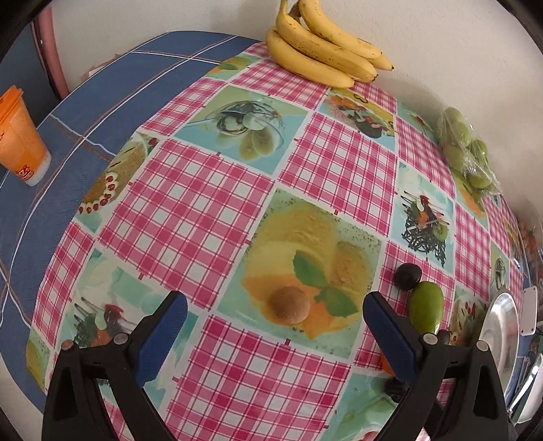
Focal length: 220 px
**Depth check: which is nearer the camera, the surface at (256, 345) or the surface at (324, 275)?**
surface at (256, 345)

**For this image, determine the depth of the surface at (303, 77). Report lengths in inches.**
11.2

**Give the 3D distance separating the surface at (256, 345) and the surface at (303, 77). Report lengths in inches.**
13.9

**What's the distance from my viewpoint to the surface at (446, 210) (inches)?**
9.0

**Give me the depth of the surface at (146, 195). Report lengths in inches.**
6.7

**depth from camera for the surface at (231, 380)
Report lengths in inches.**
4.9

